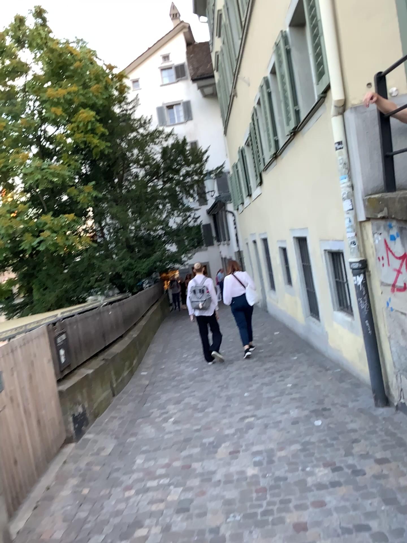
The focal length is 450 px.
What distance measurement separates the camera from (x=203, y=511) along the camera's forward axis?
2.91 meters

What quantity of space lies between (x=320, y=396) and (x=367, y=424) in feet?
3.04

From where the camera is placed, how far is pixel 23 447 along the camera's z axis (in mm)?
3537

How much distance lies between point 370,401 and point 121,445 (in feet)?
7.93

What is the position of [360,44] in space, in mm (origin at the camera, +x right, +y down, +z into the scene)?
(1327, -1857, 3793)

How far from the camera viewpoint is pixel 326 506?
2.69 metres

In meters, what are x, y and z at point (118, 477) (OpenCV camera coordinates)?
(-0.68, 1.71, 3.66)

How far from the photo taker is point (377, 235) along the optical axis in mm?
3941

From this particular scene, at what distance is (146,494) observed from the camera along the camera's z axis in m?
3.29

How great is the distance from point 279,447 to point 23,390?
7.01ft

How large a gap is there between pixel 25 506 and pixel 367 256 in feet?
11.3

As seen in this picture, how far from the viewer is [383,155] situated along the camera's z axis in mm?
3814

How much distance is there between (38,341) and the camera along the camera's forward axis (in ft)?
13.7

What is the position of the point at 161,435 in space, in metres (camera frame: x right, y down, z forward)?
(-0.41, 1.66, 4.41)

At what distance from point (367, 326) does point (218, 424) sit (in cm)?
171

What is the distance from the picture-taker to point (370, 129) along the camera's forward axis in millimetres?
3832

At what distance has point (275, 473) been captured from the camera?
3230 mm
